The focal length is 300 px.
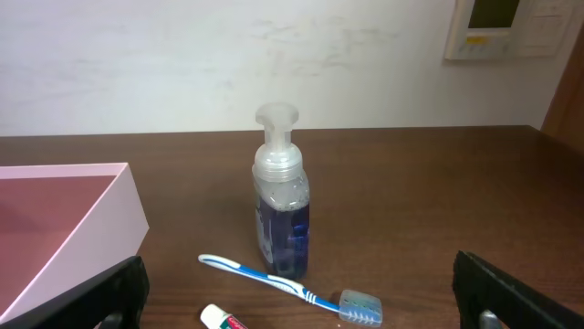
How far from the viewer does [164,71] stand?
0.56m

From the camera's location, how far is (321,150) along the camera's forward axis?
0.55 m

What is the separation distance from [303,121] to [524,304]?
0.58 metres

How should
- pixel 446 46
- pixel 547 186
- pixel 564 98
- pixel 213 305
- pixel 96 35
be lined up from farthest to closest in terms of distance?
pixel 564 98 → pixel 446 46 → pixel 96 35 → pixel 547 186 → pixel 213 305

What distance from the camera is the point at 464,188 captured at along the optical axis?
438 millimetres

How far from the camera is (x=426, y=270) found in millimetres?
306

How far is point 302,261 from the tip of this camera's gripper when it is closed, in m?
0.20

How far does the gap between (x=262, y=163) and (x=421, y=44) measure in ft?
1.55

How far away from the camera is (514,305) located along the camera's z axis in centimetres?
6.8

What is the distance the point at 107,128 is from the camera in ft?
2.02

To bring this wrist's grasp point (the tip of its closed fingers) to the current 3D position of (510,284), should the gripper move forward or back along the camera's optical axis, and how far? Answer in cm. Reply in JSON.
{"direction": "back", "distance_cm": 2.3}

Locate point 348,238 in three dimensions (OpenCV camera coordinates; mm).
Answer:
(68, 88, 345)

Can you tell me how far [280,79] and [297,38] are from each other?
81mm

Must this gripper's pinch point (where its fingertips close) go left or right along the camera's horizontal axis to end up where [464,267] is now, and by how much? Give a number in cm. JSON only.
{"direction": "right", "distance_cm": 5.3}

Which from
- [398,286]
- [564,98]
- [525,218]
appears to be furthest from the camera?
[564,98]

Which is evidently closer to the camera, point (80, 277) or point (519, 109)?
point (80, 277)

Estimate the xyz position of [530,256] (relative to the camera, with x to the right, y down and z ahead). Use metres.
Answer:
(0.264, 0.102, 0.321)

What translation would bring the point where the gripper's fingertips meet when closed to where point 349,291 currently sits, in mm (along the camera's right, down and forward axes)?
(54, 82, 174)

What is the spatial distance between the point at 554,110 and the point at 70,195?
87.4 centimetres

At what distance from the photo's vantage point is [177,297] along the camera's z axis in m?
0.28

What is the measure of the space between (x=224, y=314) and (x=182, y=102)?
461 millimetres

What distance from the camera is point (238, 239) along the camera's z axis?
346 millimetres

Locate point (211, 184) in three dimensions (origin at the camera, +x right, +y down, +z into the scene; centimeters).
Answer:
(-11.8, 3.1, 44.9)

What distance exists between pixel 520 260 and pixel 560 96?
493 millimetres

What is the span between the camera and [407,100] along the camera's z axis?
0.61 meters

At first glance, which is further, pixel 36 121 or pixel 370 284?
pixel 36 121
